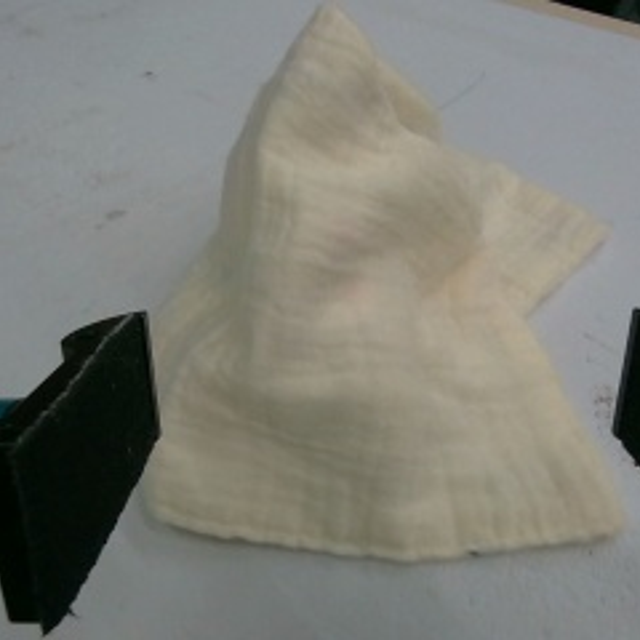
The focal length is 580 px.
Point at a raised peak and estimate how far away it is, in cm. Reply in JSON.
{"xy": [334, 52], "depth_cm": 16.2}
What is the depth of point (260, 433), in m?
0.169
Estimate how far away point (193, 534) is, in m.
0.164
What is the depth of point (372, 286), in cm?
16.9
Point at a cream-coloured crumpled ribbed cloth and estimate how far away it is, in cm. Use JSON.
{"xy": [374, 358], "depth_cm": 16.3}
